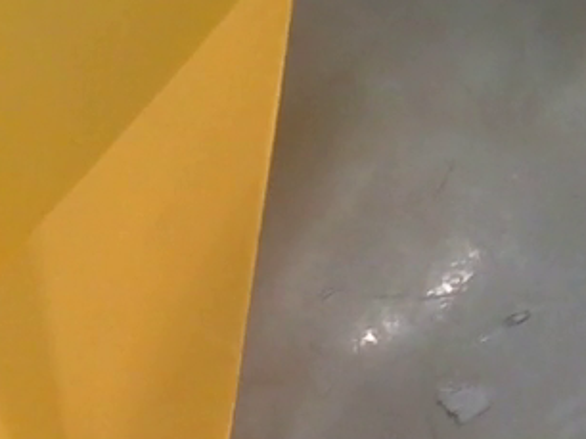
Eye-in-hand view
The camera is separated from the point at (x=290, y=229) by 127 millimetres.
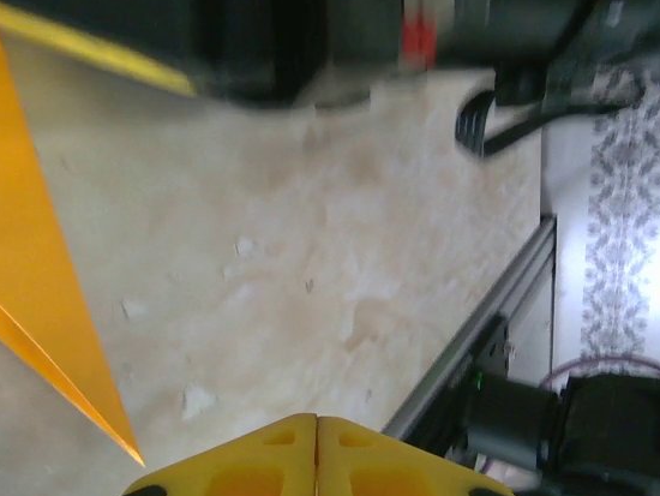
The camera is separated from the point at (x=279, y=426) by 83 millimetres.
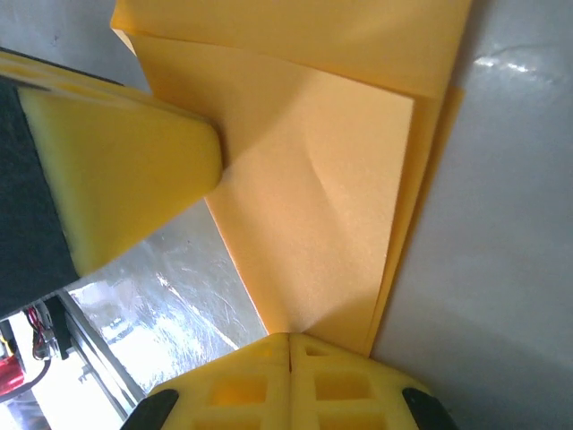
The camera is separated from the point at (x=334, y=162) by 66 millimetres.
